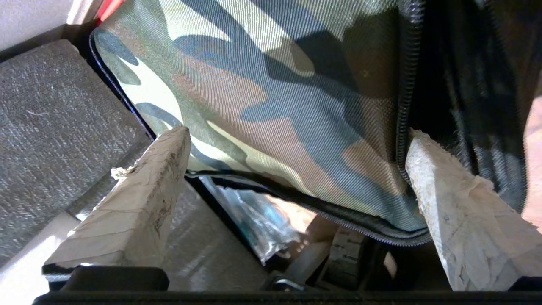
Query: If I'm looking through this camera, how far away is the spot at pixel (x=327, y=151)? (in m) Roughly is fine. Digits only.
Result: 0.17
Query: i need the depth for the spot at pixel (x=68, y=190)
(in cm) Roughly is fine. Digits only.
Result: 51
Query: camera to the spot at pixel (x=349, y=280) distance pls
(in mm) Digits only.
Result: 400
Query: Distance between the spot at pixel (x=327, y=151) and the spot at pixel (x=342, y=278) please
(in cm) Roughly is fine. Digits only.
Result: 31
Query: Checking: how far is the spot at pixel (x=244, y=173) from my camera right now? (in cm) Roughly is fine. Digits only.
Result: 25
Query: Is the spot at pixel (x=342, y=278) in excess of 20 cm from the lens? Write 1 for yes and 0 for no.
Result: 1
